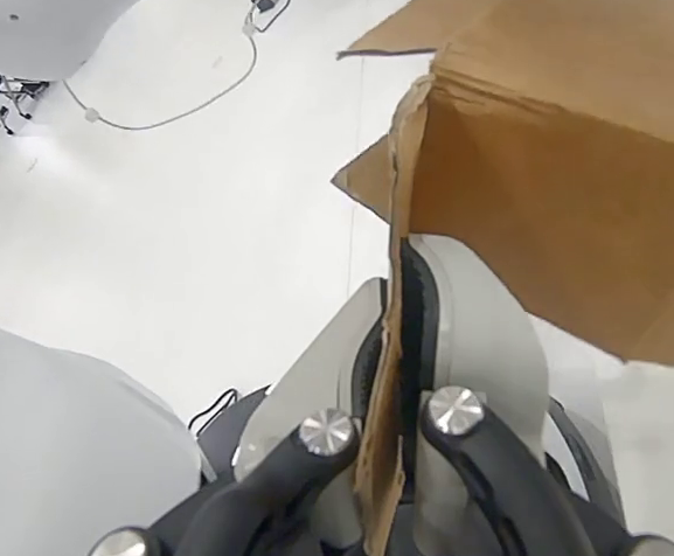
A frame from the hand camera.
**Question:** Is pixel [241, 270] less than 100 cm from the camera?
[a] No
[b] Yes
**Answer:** a

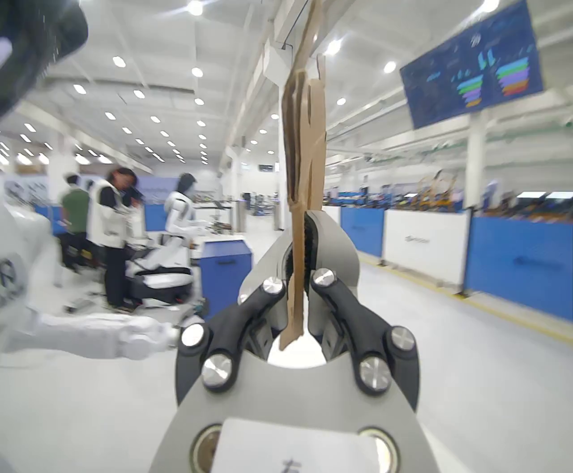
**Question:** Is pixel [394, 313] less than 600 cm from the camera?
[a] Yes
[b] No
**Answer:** a

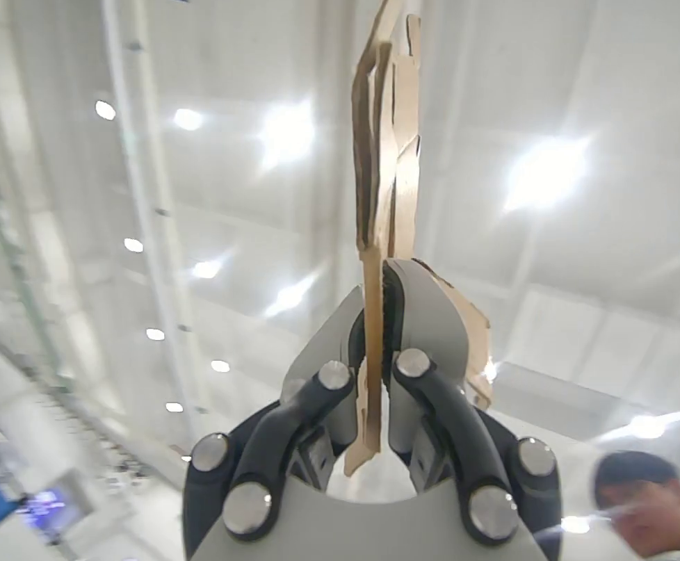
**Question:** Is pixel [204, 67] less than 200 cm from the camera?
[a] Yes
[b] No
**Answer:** b

